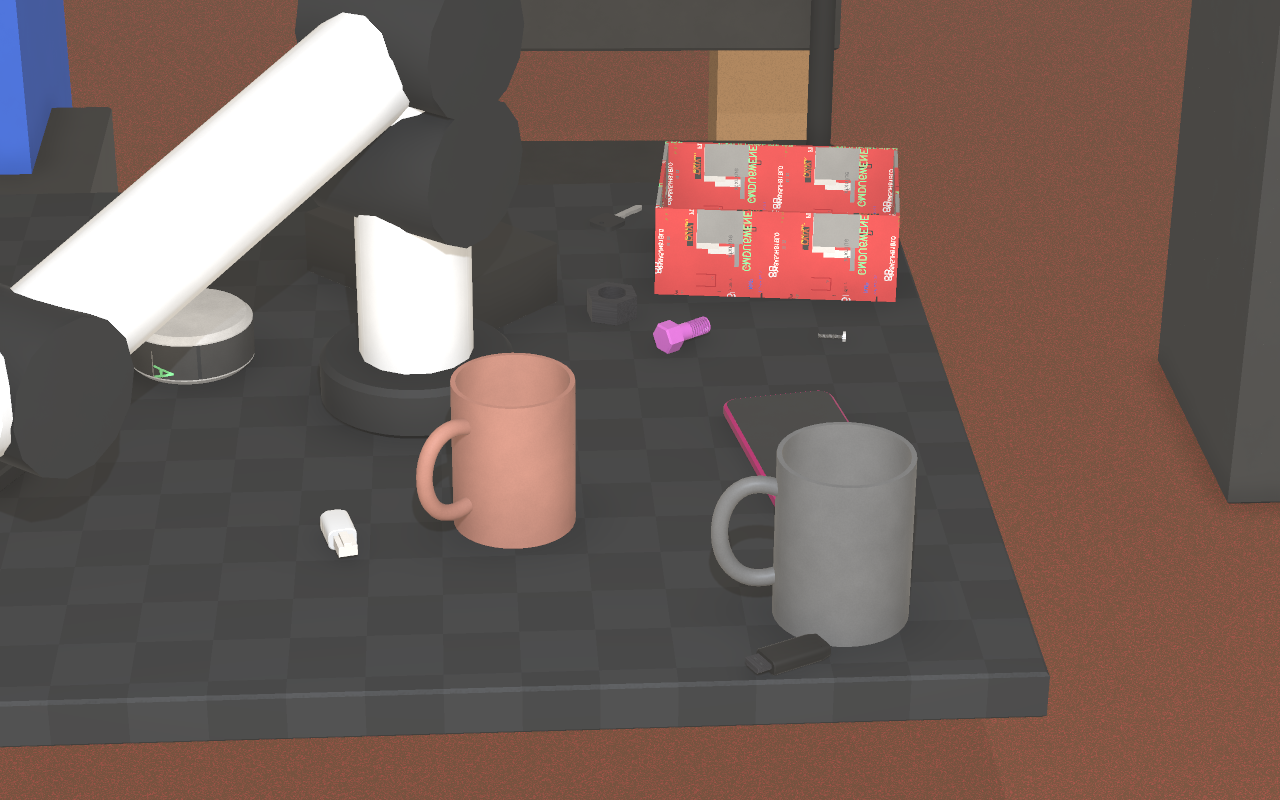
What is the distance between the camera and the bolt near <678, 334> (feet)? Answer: 6.7 ft
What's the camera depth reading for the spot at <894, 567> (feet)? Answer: 5.6 ft
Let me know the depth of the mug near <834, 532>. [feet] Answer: 5.5 ft
